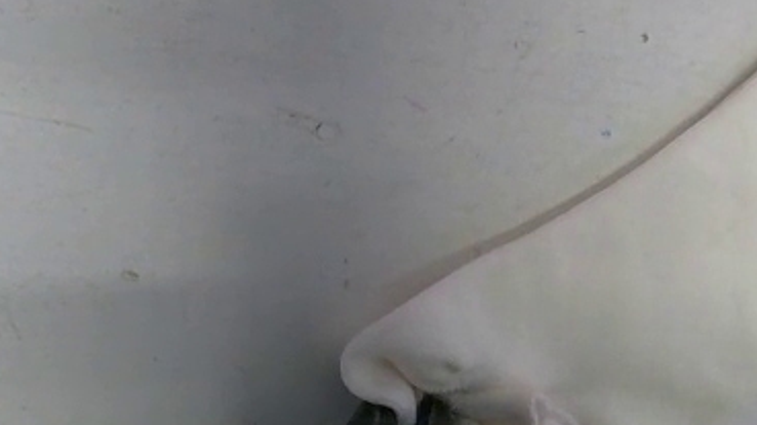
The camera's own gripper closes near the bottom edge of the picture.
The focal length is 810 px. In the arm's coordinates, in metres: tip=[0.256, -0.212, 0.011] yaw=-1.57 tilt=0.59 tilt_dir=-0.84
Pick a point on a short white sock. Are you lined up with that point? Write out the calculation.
Short white sock: pixel (598, 341)
Going straight down, the gripper lands at: (398, 401)
Error right in the picture ≈ 0.042 m
Error up in the picture ≈ 0.005 m
Picture right, in the arm's axes = (cos(yaw), sin(yaw)) = (cos(-1.57), sin(-1.57)) = (0.001, -1.000)
Picture up, in the arm's axes = (-sin(yaw), cos(yaw)) = (1.000, 0.001)
Move = error right · picture right + error up · picture up = 0.042 · (0.001, -1.000) + 0.005 · (1.000, 0.001) = (0.005, -0.042) m
Target = tip + move = (0.256, -0.212) + (0.005, -0.042) = (0.261, -0.254) m
Length of the move = √(0.005² + (-0.042)²) = 0.042 m
Lined up (within 0.02 m)? 0.042 ≥ 0.02, so no
